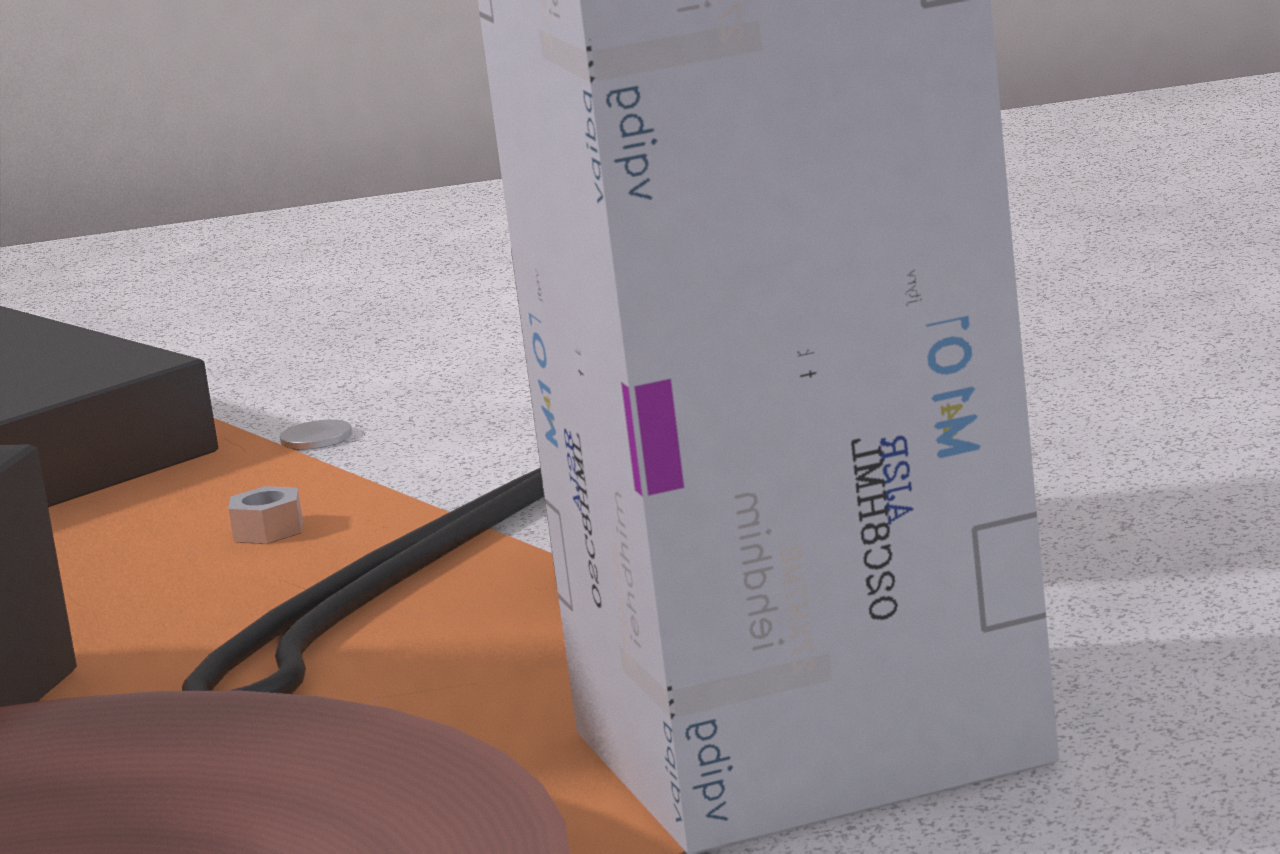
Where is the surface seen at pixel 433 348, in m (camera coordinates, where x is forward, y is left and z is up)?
(0.943, 0.057, 0.022)

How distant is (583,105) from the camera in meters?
0.565

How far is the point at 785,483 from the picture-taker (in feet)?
1.929

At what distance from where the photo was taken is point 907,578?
60.0cm

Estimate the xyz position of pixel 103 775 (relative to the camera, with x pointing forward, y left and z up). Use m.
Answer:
(0.639, 0.101, -0.065)

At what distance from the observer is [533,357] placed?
63.2 cm

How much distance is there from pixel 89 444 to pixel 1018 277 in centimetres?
26.3

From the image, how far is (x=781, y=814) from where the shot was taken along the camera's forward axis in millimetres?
604

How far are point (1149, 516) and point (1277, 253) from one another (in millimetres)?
212

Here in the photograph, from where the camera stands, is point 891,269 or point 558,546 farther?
point 558,546

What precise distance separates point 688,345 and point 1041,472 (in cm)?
22.1

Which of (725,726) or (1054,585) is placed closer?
(725,726)

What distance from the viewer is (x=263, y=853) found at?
609mm

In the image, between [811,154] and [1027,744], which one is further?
[1027,744]

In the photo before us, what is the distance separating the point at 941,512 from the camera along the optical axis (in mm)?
599

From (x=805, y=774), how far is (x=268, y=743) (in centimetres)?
10.4

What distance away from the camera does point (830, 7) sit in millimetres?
569
